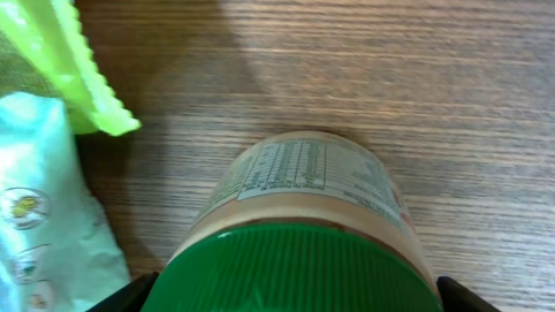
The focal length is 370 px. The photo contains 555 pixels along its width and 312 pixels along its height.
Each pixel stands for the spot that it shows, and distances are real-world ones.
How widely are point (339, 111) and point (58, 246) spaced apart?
0.340 ft

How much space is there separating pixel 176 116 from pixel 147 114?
0.011 metres

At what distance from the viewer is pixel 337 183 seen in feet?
0.283

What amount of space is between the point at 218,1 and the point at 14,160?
0.073m

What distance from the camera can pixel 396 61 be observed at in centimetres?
11.7

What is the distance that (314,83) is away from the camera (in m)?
0.123

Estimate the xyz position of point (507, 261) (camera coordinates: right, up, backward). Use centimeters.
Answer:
(8.8, -4.0, -13.7)

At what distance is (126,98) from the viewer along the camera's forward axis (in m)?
0.134

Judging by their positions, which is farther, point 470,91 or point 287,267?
point 470,91

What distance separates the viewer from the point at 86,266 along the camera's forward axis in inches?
5.74

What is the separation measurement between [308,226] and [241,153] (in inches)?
2.77

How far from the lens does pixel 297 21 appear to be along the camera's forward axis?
117 mm

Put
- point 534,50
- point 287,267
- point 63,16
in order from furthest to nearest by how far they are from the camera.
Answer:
point 534,50 > point 63,16 > point 287,267

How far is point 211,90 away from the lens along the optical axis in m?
0.129

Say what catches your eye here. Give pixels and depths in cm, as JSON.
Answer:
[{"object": "jar", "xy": [303, 185], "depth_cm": 8.3}]

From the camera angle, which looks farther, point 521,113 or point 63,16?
point 521,113

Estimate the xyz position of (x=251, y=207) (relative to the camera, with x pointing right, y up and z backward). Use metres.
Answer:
(-0.005, -0.011, -0.077)

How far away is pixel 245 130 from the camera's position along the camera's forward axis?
0.435 ft
